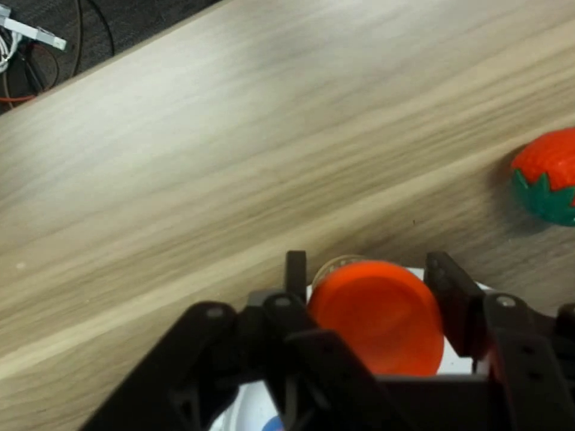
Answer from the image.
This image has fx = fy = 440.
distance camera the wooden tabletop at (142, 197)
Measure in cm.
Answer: Around 23.7 centimeters.
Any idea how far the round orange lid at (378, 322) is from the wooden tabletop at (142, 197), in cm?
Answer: Around 14.6 centimeters.
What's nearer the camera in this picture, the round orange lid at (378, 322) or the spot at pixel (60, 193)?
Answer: The round orange lid at (378, 322).
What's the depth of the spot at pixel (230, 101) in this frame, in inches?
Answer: Around 8.9 inches.
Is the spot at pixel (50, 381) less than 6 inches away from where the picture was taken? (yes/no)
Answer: No.
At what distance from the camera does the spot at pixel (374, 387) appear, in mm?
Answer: Around 83 millimeters.
